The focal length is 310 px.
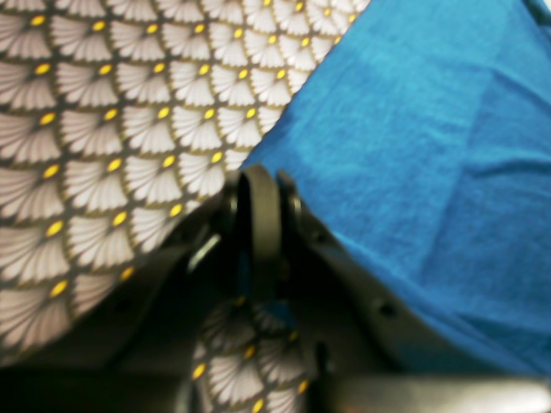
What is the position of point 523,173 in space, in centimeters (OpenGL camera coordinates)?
(24.7, 3.3, -32.9)

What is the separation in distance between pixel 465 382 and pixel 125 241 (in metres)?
0.146

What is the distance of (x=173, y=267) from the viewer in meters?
0.074

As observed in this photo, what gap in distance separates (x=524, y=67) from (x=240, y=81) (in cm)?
36.9

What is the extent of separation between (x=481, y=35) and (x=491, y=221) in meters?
0.212

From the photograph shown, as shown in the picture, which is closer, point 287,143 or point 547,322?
point 287,143

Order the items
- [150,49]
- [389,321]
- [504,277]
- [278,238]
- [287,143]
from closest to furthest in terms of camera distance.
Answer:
[389,321]
[278,238]
[150,49]
[287,143]
[504,277]

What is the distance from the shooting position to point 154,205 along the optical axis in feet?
0.524

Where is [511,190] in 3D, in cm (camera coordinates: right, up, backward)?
(22.4, 1.5, -31.3)

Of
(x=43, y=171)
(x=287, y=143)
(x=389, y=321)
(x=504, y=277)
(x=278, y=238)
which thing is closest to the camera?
(x=389, y=321)

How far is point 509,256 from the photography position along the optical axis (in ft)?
0.951

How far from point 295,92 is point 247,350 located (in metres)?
0.169

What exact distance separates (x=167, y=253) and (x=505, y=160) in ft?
1.150

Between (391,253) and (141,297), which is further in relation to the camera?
(391,253)

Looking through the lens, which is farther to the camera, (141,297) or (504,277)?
(504,277)

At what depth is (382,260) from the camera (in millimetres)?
221

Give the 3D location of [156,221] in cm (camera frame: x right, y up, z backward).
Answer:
(-6.2, -0.8, -15.9)

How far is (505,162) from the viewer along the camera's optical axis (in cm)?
31.7

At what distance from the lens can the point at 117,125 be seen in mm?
158

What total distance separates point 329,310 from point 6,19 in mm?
201

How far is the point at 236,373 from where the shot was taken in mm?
161

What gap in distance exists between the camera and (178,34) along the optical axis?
0.186 metres

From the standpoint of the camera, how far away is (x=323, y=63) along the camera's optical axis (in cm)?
23.7
